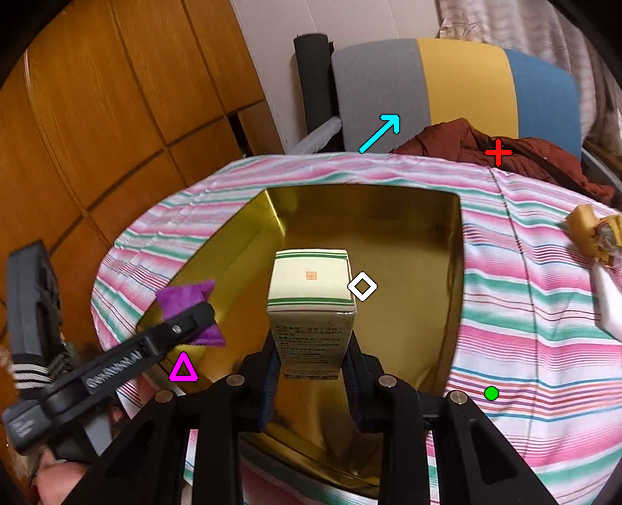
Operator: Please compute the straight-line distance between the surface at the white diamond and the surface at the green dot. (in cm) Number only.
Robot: 15.6
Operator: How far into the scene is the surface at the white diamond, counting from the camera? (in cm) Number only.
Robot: 22.9
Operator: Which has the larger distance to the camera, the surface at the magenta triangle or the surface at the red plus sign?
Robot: surface at the red plus sign
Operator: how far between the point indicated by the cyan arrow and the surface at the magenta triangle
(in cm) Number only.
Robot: 99.0
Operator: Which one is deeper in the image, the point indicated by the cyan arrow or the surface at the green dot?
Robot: point indicated by the cyan arrow
